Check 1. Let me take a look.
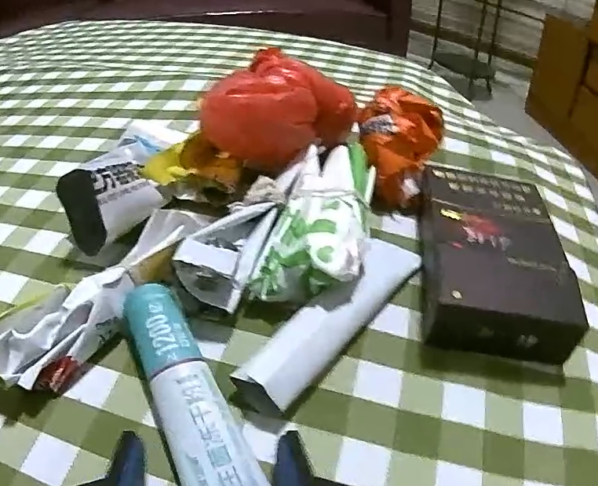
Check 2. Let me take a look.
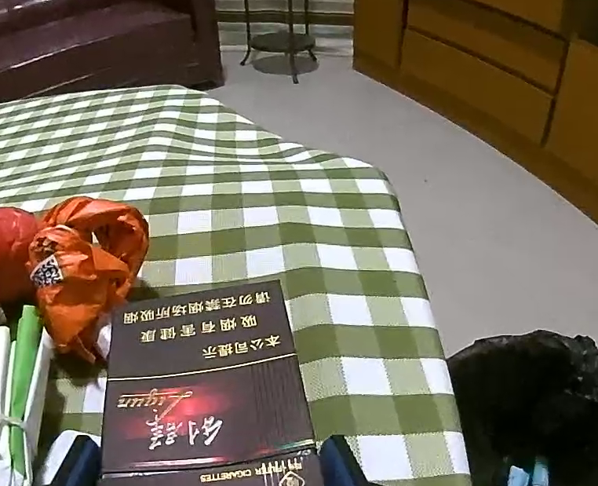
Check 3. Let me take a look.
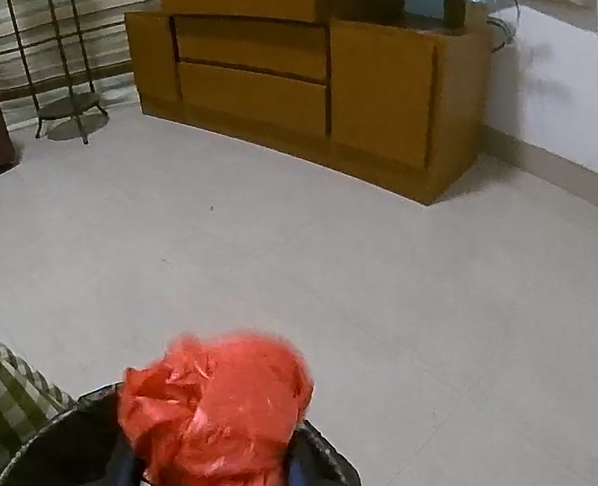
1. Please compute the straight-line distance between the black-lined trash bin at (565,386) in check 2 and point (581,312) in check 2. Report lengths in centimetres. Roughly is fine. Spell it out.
Eighty-two centimetres.
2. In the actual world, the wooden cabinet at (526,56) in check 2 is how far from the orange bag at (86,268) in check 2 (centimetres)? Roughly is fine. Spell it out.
One hundred forty-seven centimetres.
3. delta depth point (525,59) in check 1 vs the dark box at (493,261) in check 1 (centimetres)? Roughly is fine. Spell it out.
One hundred eighty-one centimetres.
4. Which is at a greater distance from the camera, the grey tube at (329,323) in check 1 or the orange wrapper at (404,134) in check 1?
The orange wrapper.
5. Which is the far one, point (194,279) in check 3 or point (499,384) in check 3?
Point (194,279) in check 3.
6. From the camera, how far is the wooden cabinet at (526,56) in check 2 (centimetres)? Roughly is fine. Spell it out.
One hundred twenty-six centimetres.
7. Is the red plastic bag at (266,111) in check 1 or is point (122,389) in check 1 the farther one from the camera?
The red plastic bag at (266,111) in check 1.
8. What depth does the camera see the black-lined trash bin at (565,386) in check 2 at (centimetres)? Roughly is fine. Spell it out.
Twenty-nine centimetres.
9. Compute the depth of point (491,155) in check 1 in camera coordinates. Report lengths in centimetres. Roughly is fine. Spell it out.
Twenty-six centimetres.
